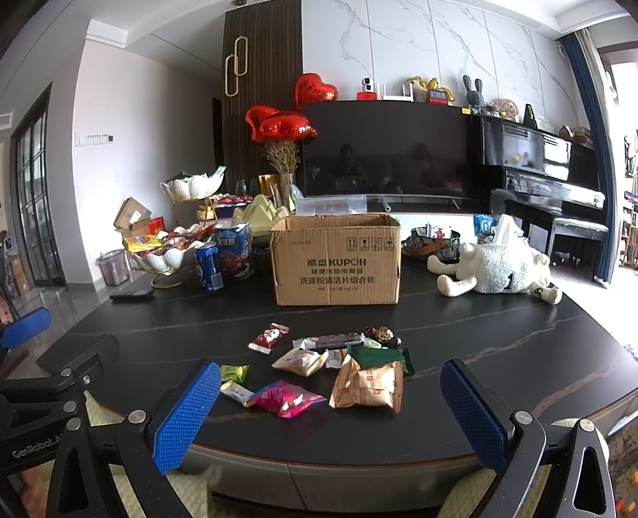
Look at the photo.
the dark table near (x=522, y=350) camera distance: 31.8 centimeters
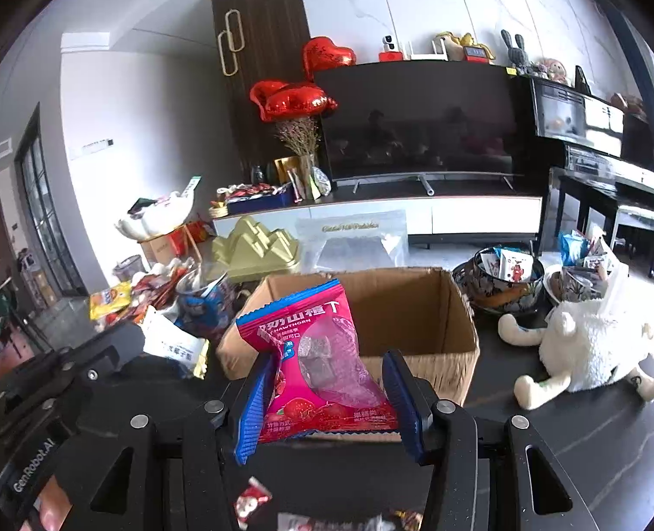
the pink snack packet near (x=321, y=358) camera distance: 9.8 centimeters
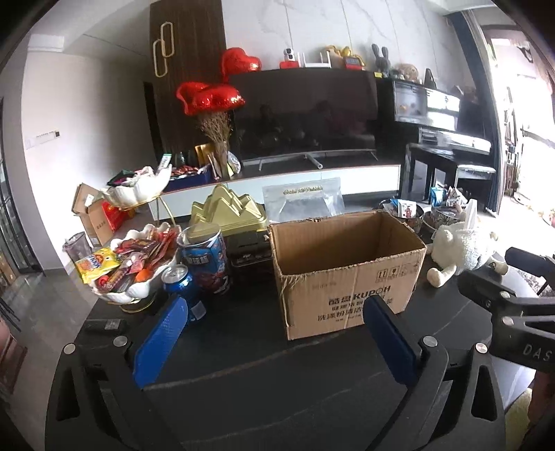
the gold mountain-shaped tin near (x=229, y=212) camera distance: 50.8 centimeters
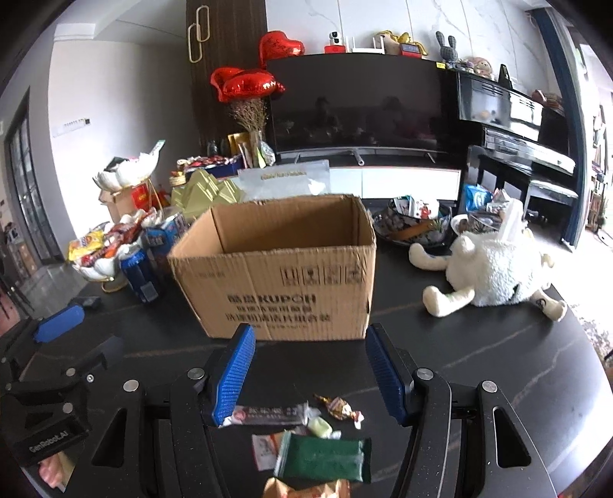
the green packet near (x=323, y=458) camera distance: 17.1 centimeters
